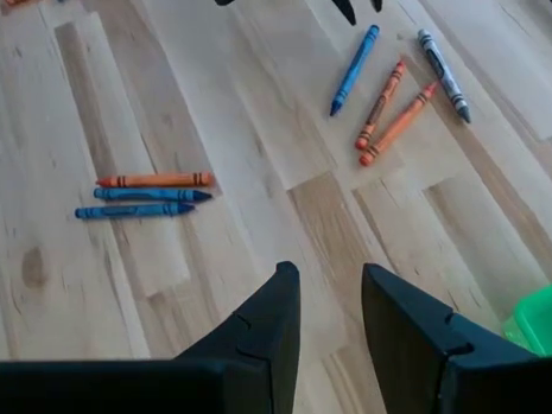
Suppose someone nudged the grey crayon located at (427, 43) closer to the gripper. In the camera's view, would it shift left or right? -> left
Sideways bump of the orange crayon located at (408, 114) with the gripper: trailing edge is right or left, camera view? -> left
